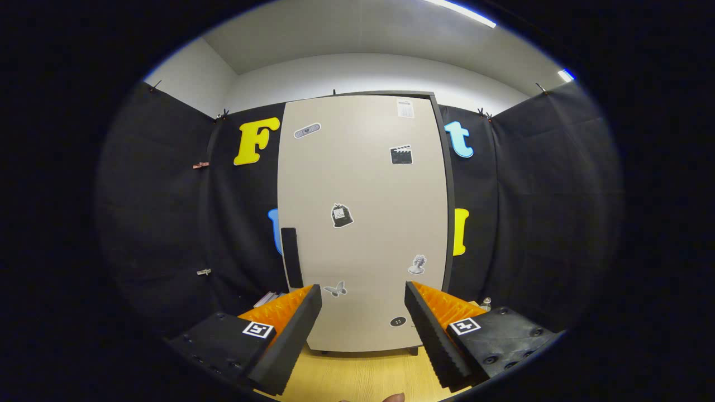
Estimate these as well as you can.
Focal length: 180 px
In camera coordinates, the point at (436, 321) has a depth of 7.7 cm.
The point at (470, 115) lies at roughly 85.8 cm from the camera.
The distance between the lens and the point at (463, 321) is 6.4 cm.
